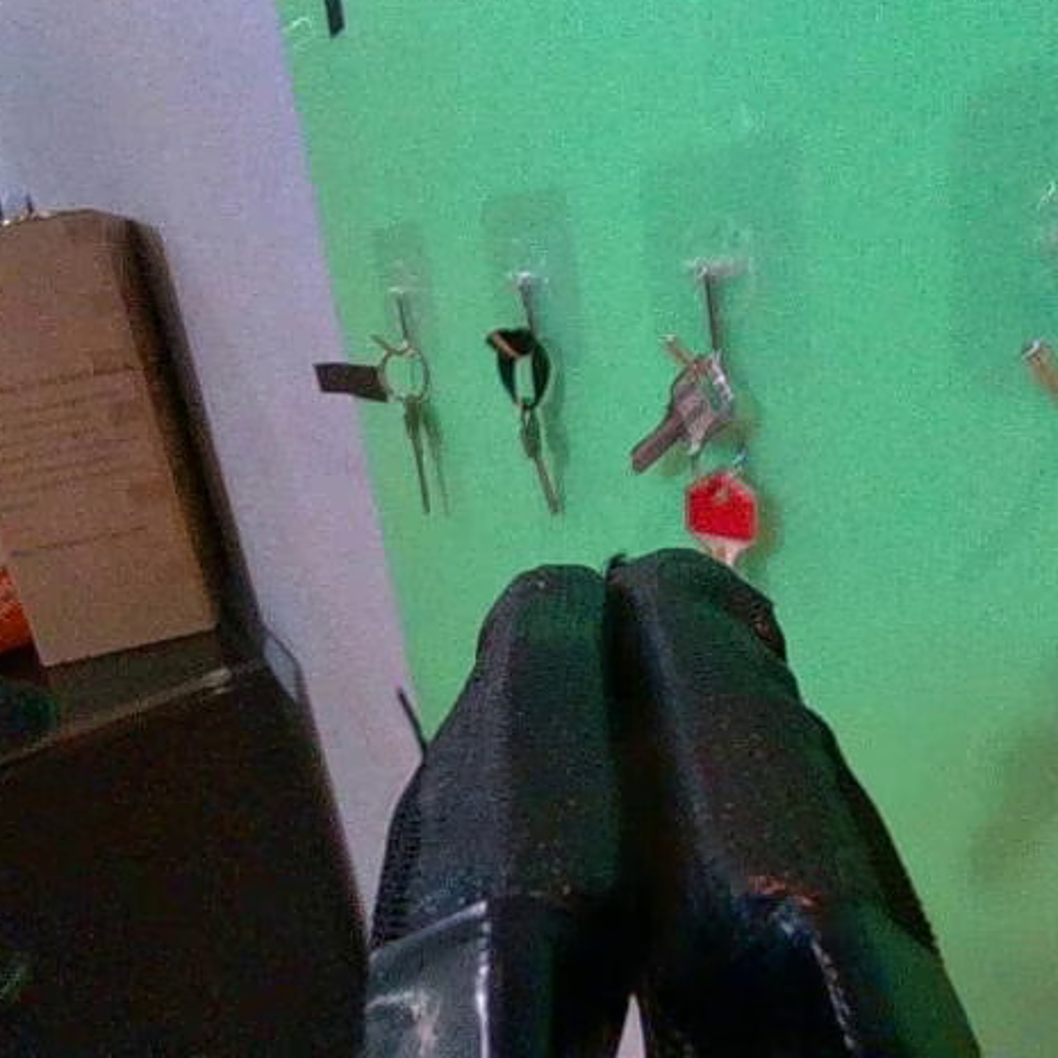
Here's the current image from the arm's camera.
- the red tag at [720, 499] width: 2.1 centimetres
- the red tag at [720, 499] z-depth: 22.4 centimetres
